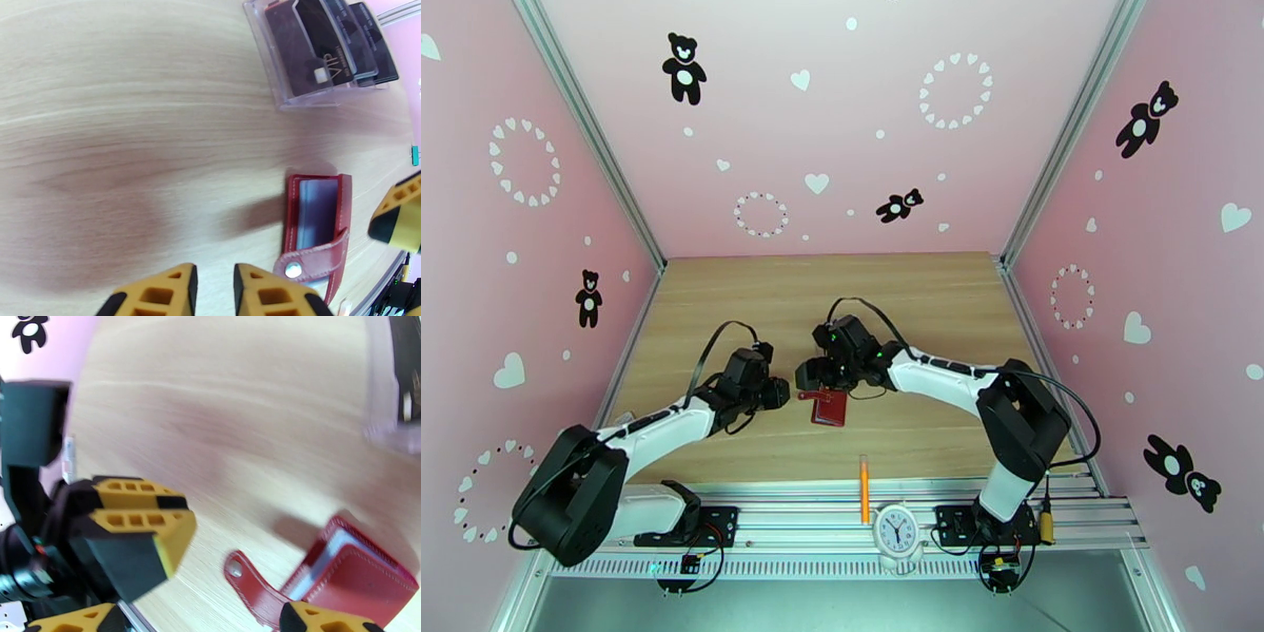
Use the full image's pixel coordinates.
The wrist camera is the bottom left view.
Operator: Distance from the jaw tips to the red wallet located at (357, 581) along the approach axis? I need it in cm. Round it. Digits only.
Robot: 2
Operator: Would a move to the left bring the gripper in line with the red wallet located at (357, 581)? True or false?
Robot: false
